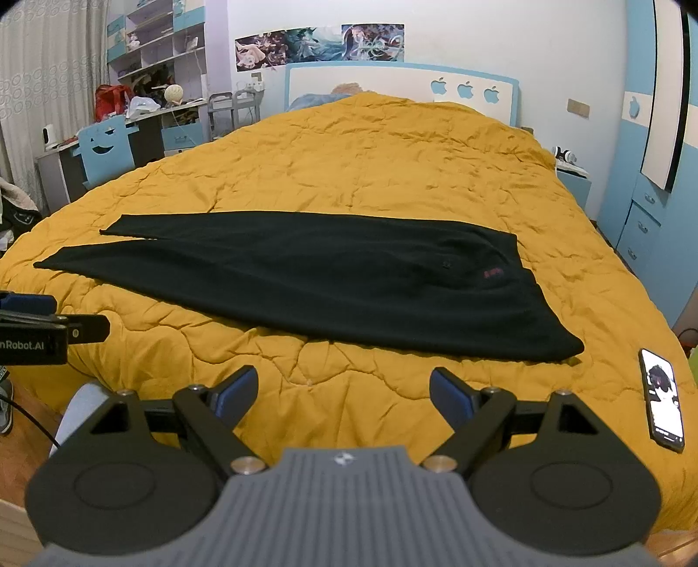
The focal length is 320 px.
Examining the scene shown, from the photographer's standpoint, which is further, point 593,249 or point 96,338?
point 593,249

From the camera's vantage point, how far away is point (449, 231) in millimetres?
580

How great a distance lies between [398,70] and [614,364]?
2108 millimetres

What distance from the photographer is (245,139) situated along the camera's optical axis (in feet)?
4.01

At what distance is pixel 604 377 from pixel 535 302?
0.14 meters

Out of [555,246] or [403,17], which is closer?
[555,246]

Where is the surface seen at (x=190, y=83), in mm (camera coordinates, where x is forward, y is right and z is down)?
(2035, -1270, -1708)

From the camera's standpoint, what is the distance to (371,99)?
1594mm

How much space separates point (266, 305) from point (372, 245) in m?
0.24

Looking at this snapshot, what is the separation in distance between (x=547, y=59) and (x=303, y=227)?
6.826 ft

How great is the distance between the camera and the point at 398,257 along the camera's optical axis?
18.39 inches

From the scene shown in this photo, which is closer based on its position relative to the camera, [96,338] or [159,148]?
[96,338]

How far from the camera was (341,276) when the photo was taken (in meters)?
0.45

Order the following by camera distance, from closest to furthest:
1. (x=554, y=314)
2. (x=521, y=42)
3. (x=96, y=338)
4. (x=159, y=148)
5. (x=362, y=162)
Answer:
(x=96, y=338) < (x=554, y=314) < (x=362, y=162) < (x=521, y=42) < (x=159, y=148)

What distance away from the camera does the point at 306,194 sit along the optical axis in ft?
2.52

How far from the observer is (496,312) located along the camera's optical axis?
377 millimetres

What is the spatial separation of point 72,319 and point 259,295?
232 millimetres

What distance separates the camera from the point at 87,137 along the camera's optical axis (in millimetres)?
1432

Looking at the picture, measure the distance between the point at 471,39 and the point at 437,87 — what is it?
434 mm

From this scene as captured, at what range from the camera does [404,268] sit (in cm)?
45.5

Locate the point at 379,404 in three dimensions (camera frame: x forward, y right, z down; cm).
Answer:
(28.4, 3.0, 10.3)

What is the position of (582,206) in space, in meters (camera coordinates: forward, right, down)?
(1.494, 1.388, -0.503)

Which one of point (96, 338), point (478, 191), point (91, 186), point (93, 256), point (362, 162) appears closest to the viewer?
point (96, 338)
